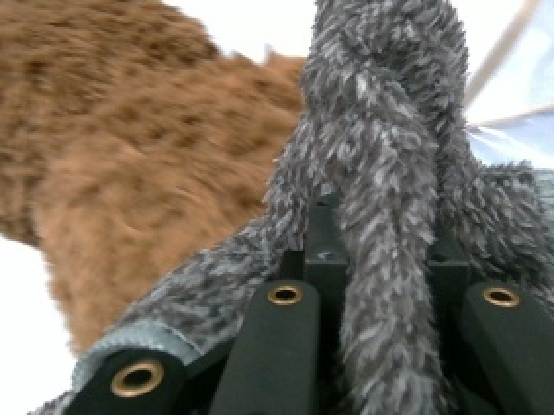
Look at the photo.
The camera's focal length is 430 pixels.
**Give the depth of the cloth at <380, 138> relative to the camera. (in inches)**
Approximately 3 in.

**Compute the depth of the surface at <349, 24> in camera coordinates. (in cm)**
Around 9 cm.

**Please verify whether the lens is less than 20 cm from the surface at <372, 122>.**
Yes.

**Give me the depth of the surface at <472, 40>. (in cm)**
About 37 cm.

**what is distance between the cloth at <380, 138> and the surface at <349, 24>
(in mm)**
28 mm

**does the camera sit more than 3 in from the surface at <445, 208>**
Yes.

